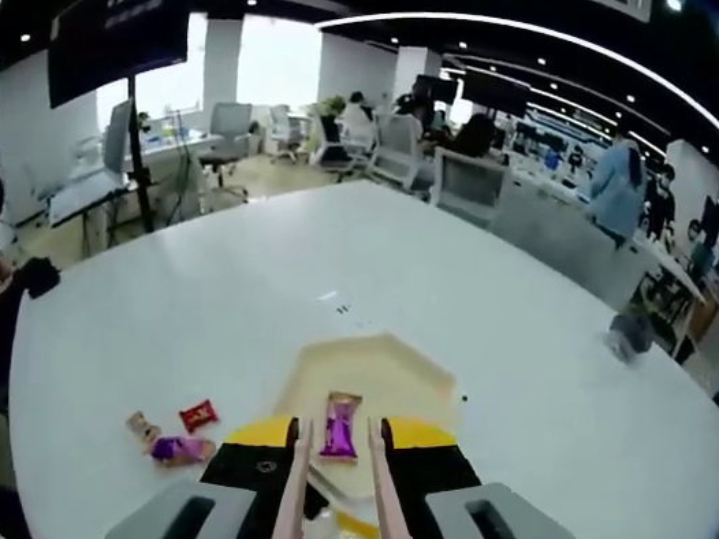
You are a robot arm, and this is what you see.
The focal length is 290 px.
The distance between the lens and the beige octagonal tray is thirty-five centimetres.
